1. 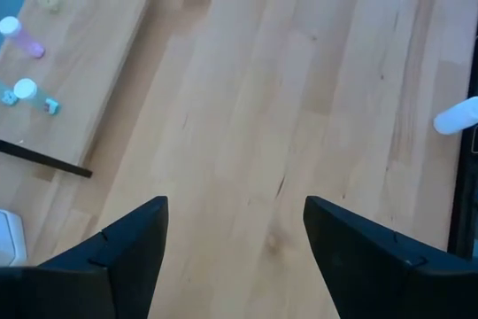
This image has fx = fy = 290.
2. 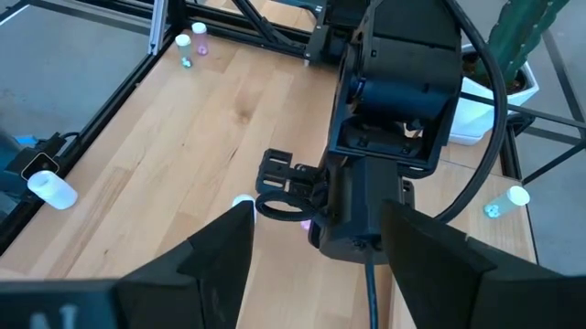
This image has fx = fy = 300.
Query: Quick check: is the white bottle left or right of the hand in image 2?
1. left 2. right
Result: 1
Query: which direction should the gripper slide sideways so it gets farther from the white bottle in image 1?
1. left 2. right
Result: 1
